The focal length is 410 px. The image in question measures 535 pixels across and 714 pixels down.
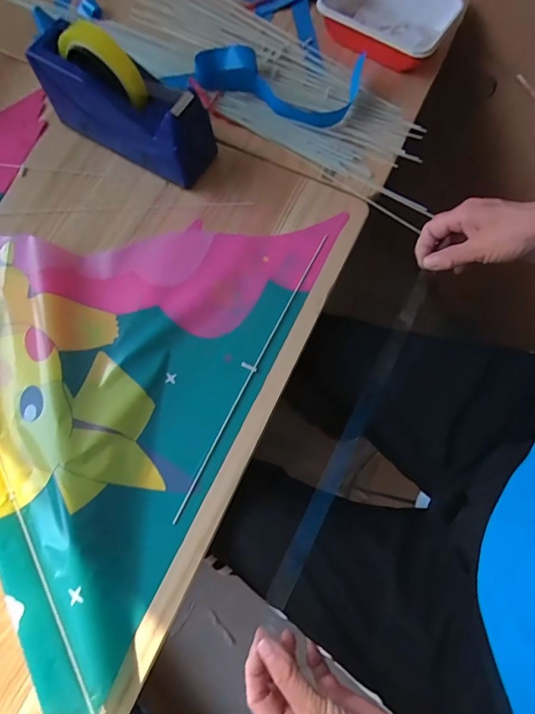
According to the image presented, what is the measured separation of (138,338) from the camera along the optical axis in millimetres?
451

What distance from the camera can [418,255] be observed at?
412mm

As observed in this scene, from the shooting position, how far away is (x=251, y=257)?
0.48 meters

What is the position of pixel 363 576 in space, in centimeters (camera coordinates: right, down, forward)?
(8.8, 20.1, 37.3)

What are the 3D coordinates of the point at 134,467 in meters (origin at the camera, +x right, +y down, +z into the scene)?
(-0.134, 0.111, 0.412)

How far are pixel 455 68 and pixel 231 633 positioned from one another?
1.06 meters

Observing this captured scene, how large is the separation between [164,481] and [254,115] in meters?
0.47

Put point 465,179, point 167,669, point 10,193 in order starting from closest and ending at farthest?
1. point 10,193
2. point 465,179
3. point 167,669

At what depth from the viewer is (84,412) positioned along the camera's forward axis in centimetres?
41.7

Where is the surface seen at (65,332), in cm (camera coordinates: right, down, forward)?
(-21.7, -2.7, 43.8)

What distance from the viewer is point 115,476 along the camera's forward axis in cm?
40.5

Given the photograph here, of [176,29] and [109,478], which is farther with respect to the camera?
[176,29]

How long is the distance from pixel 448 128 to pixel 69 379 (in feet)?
2.21

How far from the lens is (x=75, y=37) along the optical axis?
420mm

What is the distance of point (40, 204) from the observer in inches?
19.87

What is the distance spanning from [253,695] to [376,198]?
0.51 metres

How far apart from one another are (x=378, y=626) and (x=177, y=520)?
205 mm

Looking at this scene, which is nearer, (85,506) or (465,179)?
(85,506)

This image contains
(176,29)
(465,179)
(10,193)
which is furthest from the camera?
(465,179)

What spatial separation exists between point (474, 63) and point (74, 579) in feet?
2.63

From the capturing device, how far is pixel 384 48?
1.722ft

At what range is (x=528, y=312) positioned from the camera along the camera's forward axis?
2.378 ft

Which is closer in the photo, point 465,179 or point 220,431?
point 220,431
